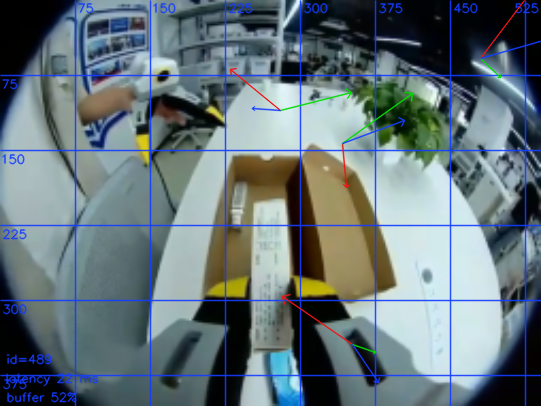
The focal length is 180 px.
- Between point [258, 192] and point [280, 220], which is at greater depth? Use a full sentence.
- Ranking point [258, 192] and point [280, 220] by depth, the farther comes out as point [258, 192].
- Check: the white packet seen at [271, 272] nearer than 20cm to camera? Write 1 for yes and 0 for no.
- 1
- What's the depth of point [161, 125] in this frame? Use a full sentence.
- Point [161, 125] appears at a camera distance of 180.8cm.
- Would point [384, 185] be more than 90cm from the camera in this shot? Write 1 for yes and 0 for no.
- 0
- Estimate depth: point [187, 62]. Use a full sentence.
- As far as I can tell, point [187, 62] is 215.7cm from the camera.
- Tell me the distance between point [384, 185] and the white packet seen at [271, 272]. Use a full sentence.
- Taking depth into account, point [384, 185] and the white packet seen at [271, 272] are 51.4cm apart.
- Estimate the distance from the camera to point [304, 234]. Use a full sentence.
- Point [304, 234] is at a depth of 31.5cm.
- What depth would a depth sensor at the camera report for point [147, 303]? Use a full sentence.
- Relative to the camera, point [147, 303] sits at a depth of 24.7cm.
